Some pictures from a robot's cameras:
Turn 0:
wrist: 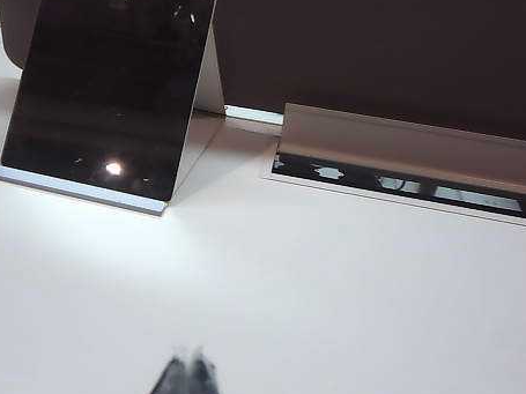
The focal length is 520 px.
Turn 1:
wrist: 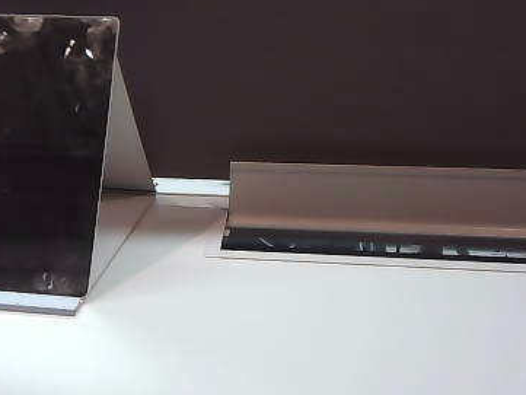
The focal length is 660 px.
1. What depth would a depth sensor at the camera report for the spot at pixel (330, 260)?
Close to 594 mm.
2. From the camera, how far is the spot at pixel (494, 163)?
Looks like 673 mm.
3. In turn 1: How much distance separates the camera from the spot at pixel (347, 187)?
The depth is 669 mm.
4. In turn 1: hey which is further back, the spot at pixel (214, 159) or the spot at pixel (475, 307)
The spot at pixel (214, 159) is deeper.
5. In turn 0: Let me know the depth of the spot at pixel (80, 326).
Its depth is about 401 mm.
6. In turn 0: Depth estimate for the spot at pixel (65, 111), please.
Around 562 mm.
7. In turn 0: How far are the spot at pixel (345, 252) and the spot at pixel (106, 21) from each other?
Around 356 mm, point to point.
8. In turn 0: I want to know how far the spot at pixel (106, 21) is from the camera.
The depth is 562 mm.
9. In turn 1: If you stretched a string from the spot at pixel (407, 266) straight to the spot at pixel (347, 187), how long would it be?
Straight line: 114 mm.
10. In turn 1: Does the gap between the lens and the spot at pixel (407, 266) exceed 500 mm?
Yes.
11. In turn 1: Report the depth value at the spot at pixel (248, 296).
The camera is 525 mm from the spot at pixel (248, 296).
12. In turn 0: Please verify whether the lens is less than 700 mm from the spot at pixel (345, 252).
Yes.
